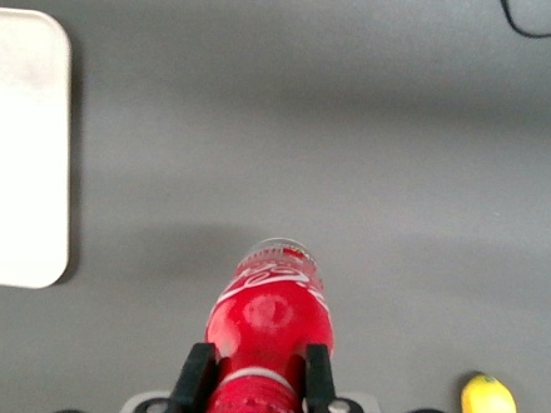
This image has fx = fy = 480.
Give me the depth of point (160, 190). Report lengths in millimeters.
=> The depth is 470 millimeters.
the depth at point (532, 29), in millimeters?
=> 424 millimeters from the camera.
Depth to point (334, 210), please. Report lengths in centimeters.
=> About 46.4 centimeters.
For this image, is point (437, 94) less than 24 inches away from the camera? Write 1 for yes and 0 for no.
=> 1
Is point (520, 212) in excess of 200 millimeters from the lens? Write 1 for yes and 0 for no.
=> 1
